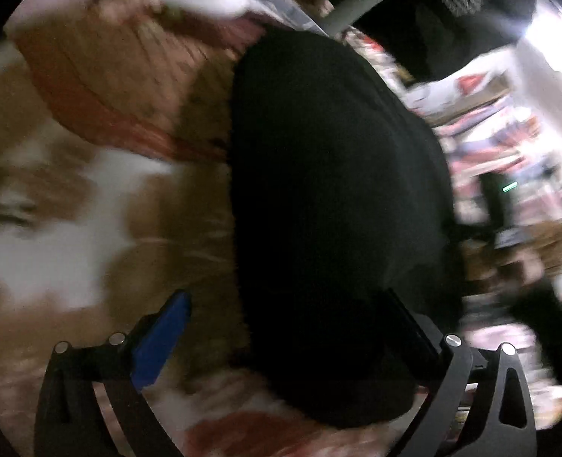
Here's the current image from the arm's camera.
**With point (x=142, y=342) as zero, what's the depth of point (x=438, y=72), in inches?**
11.7 inches

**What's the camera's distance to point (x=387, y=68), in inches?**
66.1 inches

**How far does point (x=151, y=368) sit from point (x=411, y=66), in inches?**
25.9 inches

